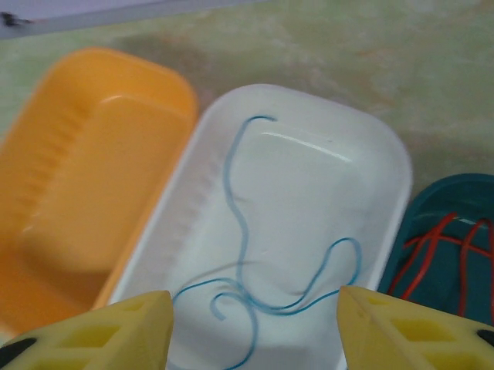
For a narrow frame that holds only half the photo, left or right, which half should go in so the part of the teal tray at pixel (x=432, y=196) is excluded? -> Left
If a grasp were aimed at the exact centre of this view, on which side of the orange tray at pixel (x=93, y=170) would the gripper close, left or right? -> Right
Is the strip of image to the left of the orange tray at pixel (x=93, y=170) narrower than the strip to its right? -> Yes
